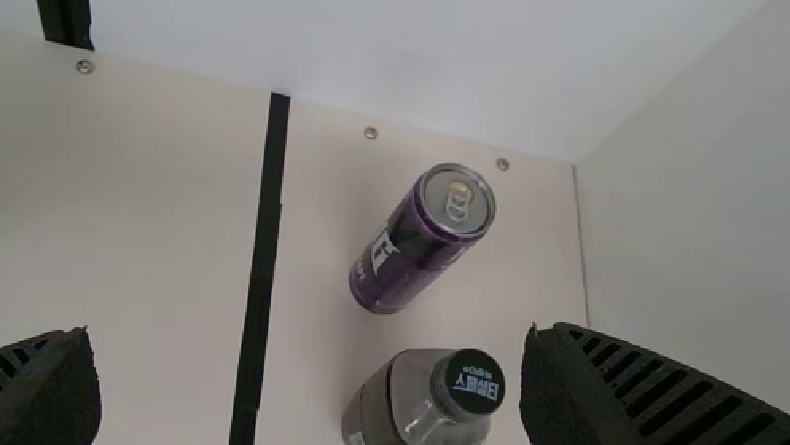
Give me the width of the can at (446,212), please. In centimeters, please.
5.2

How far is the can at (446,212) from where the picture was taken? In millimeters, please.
402

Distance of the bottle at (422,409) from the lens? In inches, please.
14.4

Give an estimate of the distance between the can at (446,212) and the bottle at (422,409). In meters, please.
0.126

